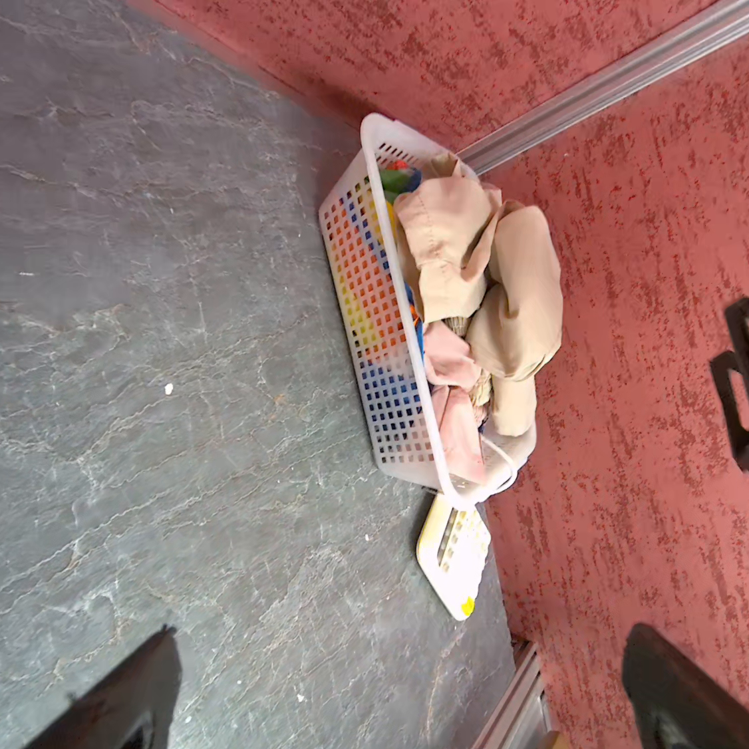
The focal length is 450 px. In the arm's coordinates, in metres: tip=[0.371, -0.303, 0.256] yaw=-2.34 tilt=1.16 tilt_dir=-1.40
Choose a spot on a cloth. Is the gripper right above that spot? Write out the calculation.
Cloth: at (515, 325)
Going straight down, the gripper lands at: (14, 614)
Offset right in the image ~ 0.256 m
Offset up in the image ~ 0.209 m
Image right, in the arm's axes = (cos(yaw), sin(yaw)) = (cos(-2.34), sin(-2.34)) = (-0.696, -0.718)
Image up, in the arm's axes = (-sin(yaw), cos(yaw)) = (0.718, -0.696)
Move = offset right * image right + offset up * image up = 0.256 * (-0.696, -0.718) + 0.209 * (0.718, -0.696) = (-0.028, -0.329) m
Target = tip + move = (0.371, -0.303) + (-0.028, -0.329) = (0.343, -0.632) m
Length of the move = sqrt((-0.028)**2 + (-0.329)**2) = 0.330 m
Lined up (within 0.02 m)? 0.330 >= 0.02, so no
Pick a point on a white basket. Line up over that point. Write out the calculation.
White basket: at (356, 228)
Going straight down, the gripper lands at: (14, 614)
Offset right in the image ~ 0.165 m
Offset up in the image ~ 0.301 m
Image right, in the arm's axes = (cos(yaw), sin(yaw)) = (cos(-2.34), sin(-2.34)) = (-0.696, -0.718)
Image up, in the arm's axes = (-sin(yaw), cos(yaw)) = (0.718, -0.696)
Move = offset right * image right + offset up * image up = 0.165 * (-0.696, -0.718) + 0.301 * (0.718, -0.696) = (0.101, -0.328) m
Target = tip + move = (0.371, -0.303) + (0.101, -0.328) = (0.472, -0.631) m
Length of the move = sqrt(0.101**2 + (-0.328)**2) = 0.343 m
Lined up before the move (within 0.02 m)? 0.343 >= 0.02, so no
